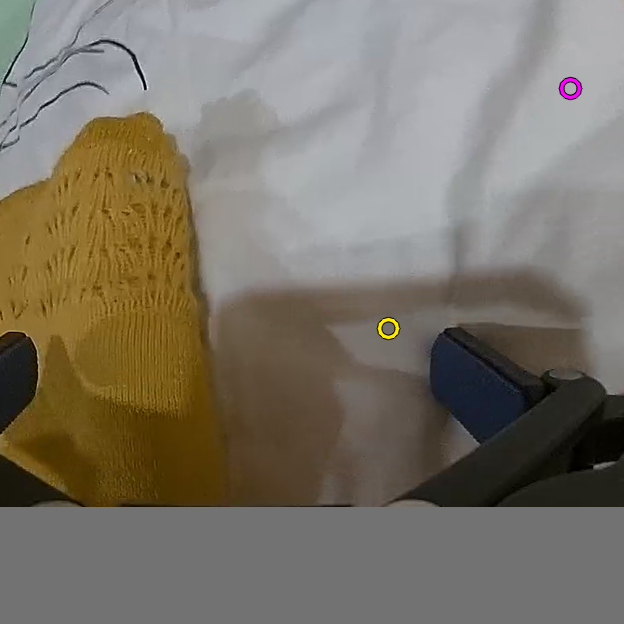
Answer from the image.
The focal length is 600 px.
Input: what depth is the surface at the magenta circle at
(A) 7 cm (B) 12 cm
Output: B
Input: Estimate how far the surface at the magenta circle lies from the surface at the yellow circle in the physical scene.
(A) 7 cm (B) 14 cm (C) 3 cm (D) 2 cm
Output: A
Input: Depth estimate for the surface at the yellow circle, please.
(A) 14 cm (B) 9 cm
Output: A
